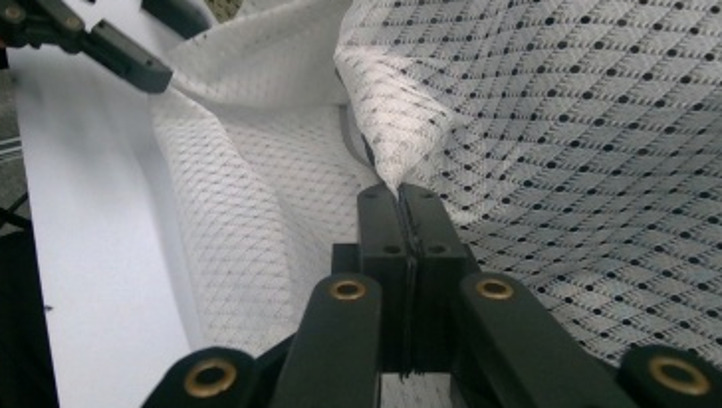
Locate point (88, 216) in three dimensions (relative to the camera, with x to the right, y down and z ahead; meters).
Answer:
(-0.150, 0.007, 0.236)

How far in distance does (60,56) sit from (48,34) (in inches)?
4.83

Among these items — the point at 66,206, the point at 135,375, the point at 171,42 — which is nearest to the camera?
the point at 135,375

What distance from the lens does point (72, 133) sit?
27.3 cm

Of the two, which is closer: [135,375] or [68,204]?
[135,375]

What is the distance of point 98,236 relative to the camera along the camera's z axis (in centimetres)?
22.8

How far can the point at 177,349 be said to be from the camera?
198 millimetres

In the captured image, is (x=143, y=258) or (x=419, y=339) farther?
(x=143, y=258)

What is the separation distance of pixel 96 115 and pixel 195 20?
0.103m

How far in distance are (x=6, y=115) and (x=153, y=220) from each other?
1336mm

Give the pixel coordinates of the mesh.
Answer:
(399, 167)

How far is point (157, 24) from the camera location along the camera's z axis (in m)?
0.363

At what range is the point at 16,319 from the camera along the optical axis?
0.275 metres

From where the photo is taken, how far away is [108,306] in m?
0.206

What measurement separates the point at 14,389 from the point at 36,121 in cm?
16.4

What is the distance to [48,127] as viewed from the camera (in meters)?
0.274

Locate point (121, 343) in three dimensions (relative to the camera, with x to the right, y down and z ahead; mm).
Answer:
(-109, 64, 197)

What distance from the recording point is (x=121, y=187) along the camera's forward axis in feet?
0.824
